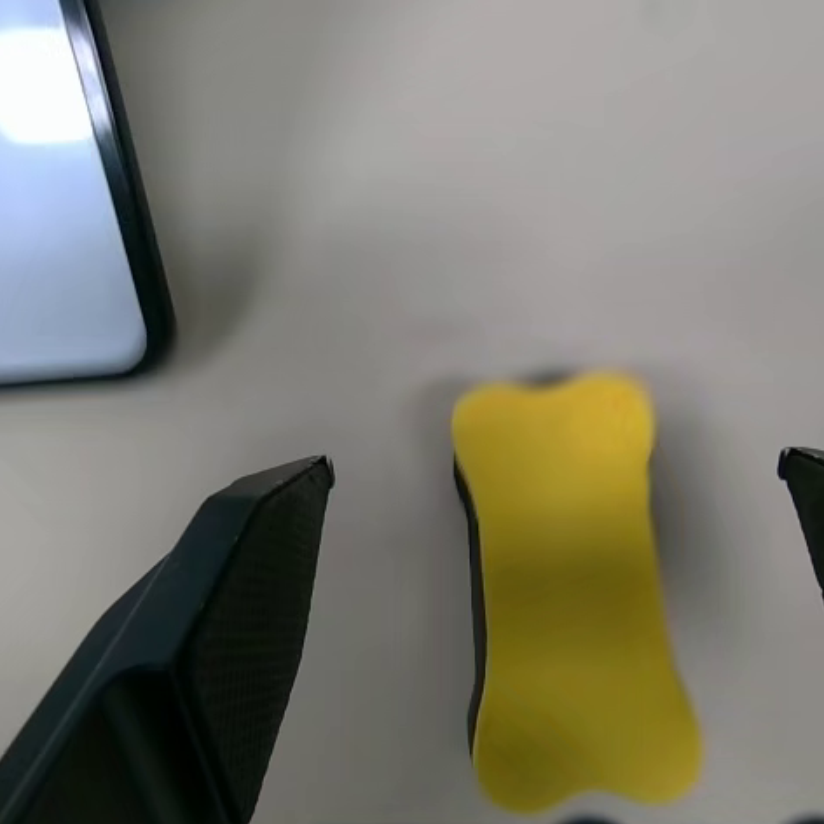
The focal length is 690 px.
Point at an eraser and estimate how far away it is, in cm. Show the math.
Position in the image: (571, 585)
Edge pixels: (560, 383), (589, 791)
Span in the image = sqrt((589 - 560)^2 + (791 - 383)^2) = 409 px
Actual span ≈ 7.3 cm
Distance = focal length * actual span / span in the image = 690 * 7.3 / 409 = 12.3 cm
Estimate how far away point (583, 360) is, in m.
0.152
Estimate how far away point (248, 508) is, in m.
0.075
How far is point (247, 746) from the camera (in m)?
0.069
